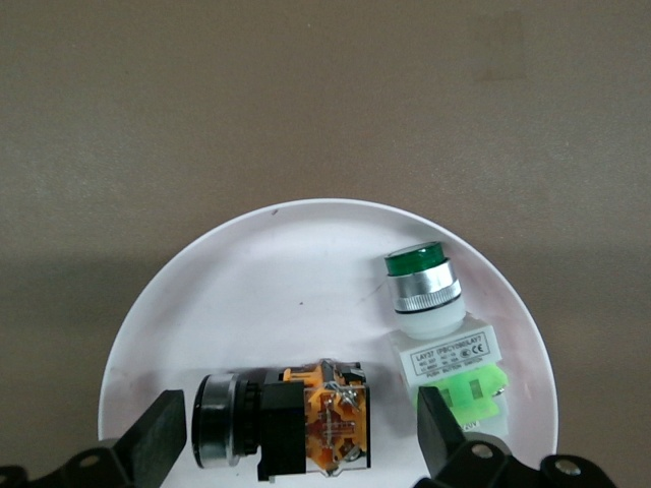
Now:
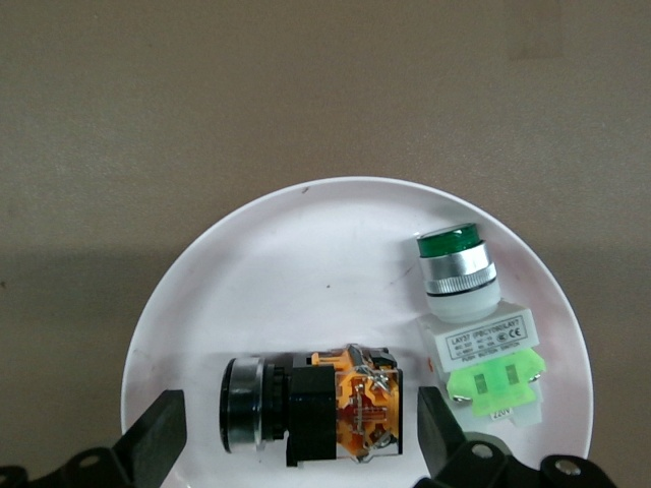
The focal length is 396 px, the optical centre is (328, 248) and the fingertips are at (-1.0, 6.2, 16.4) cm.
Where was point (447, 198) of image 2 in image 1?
[413, 219]
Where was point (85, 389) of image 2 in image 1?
[65, 407]
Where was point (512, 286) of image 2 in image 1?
[477, 301]
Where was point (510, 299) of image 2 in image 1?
[475, 314]
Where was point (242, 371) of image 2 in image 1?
[215, 388]
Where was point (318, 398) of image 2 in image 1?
[288, 413]
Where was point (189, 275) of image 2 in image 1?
[165, 294]
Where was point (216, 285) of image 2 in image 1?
[191, 303]
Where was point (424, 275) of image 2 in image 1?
[392, 292]
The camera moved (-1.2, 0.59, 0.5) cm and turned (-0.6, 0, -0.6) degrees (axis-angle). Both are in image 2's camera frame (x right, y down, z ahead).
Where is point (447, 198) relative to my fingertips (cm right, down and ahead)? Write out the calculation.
Same point in image 1: (413, 219)
Lens distortion: small
Without the rotation = (413, 219) rotated by (0.6, 0, 0.6) degrees = (413, 216)
Disparity in x = 413 - 447 = -34 px
Pixels from centre = 413 - 328 = 85 px
Depth = (focal length * move right - pixels from centre * move ahead) / disparity = (396 * (-1.2) - 85 * 0.5) / (-34) = (-475.2 - 42.5) / (-34) = -517.7 / (-34) = 15.2 cm
Right of the camera = (x - centre x) * depth / focal length = (447 - 328) * 15.2 / 396 = 4.6 cm
Down from the camera = (y - centre y) * depth / focal length = (198 - 248) * 15.2 / 396 = -1.9 cm
From the fingertips = (right, down, depth) - fingertips = (4.6, -1.9, 15.2) - (-1.0, 6.2, 16.4) = (5.6, -8.1, -1.2) cm
Between the fingers? no
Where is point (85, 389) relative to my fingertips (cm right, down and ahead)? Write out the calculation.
Same point in image 1: (65, 407)
Lens distortion: small
Without the rotation = (65, 407) rotated by (0.6, 0, 0.6) degrees = (64, 399)
Disparity in x = 64 - 85 = -21 px
Pixels from centre = 64 - 328 = -264 px
Depth = (focal length * move right - pixels from centre * move ahead) / disparity = (396 * (-1.2) - (-264) * 0.5) / (-21) = (-475.2 - (-132)) / (-21) = -343.2 / (-21) = 16.3 cm
Right of the camera = (x - centre x) * depth / focal length = (85 - 328) * 16.3 / 396 = -10.0 cm
Down from the camera = (y - centre y) * depth / focal length = (389 - 248) * 16.3 / 396 = 5.8 cm
From the fingertips = (right, down, depth) - fingertips = (-10.0, 5.8, 16.3) - (-1.0, 6.2, 16.4) = (-9.0, -0.4, -0.1) cm
Between the fingers? no
